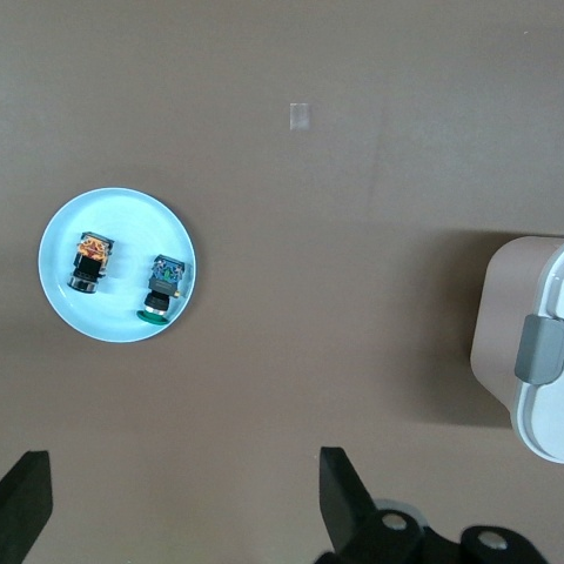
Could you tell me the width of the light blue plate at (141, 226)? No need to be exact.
around 19 cm
